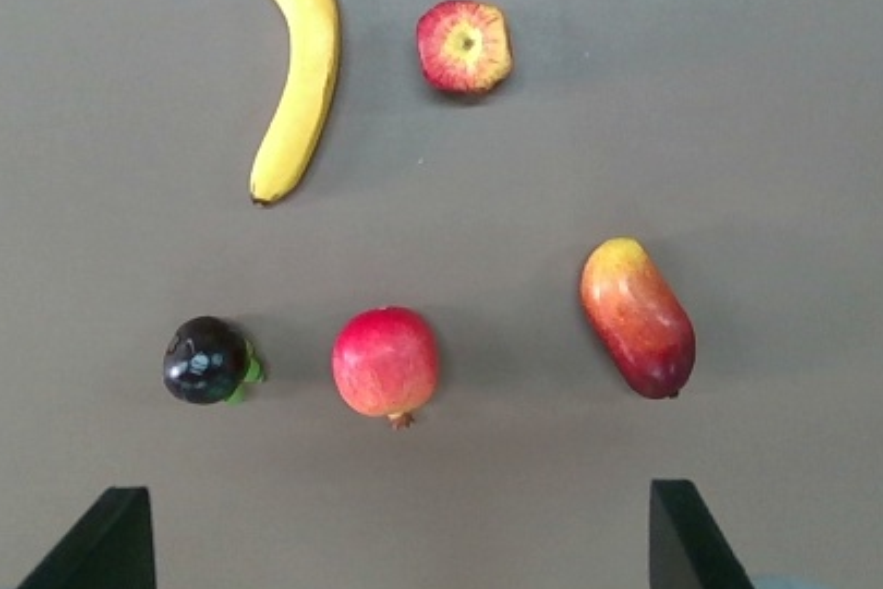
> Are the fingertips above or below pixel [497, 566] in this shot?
above
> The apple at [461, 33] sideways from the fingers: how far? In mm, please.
right by 10
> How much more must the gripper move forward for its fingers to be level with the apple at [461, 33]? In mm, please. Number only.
418
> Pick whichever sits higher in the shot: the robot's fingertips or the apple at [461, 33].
the apple at [461, 33]
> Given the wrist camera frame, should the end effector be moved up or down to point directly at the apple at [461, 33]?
up
